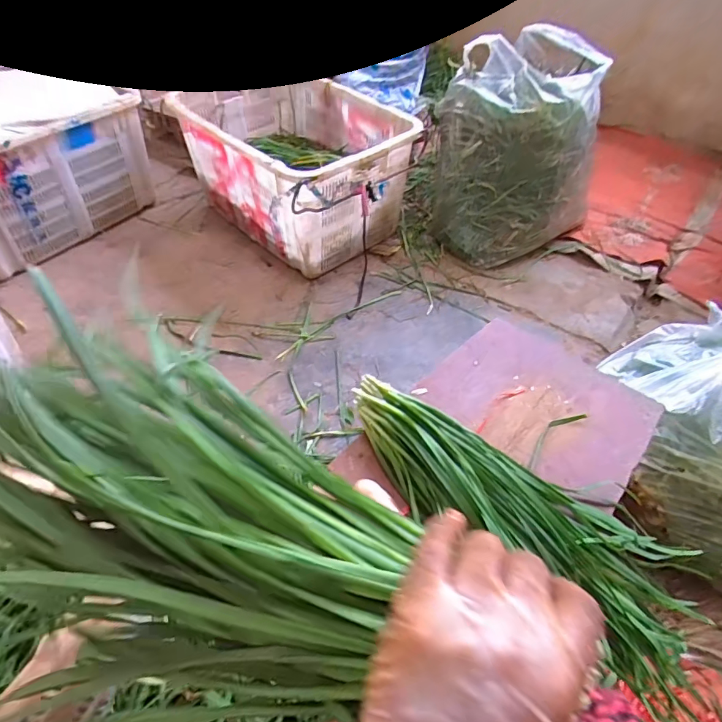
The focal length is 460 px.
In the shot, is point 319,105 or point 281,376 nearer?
point 281,376

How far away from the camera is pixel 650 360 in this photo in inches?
38.07

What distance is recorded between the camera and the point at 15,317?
1267mm

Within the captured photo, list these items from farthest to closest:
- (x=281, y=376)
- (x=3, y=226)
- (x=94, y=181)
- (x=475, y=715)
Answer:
(x=94, y=181)
(x=3, y=226)
(x=281, y=376)
(x=475, y=715)

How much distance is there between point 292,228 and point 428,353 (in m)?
0.510

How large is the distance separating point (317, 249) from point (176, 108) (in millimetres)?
610

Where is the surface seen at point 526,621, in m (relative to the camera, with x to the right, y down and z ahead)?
(0.071, 0.112, 0.199)

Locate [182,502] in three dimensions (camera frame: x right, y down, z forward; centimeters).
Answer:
(-10.1, 8.0, 26.3)

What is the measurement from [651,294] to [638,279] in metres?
0.060

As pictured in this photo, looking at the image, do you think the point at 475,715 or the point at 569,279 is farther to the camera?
the point at 569,279

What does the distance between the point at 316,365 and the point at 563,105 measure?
2.988ft

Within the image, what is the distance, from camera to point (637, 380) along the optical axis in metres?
0.961

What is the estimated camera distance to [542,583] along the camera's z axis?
0.217 m

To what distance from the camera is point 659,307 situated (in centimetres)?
136.2

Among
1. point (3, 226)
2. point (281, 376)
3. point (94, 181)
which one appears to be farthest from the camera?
point (94, 181)

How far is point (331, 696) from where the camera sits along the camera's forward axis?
0.228 m

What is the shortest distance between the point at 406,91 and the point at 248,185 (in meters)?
0.718

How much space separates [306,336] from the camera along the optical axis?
1235mm

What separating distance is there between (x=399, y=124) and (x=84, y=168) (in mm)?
943

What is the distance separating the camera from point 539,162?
4.105ft

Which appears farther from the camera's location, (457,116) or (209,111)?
(209,111)

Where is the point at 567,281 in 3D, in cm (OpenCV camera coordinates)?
(63.5, -24.4, 142.6)

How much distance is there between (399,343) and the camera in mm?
1254
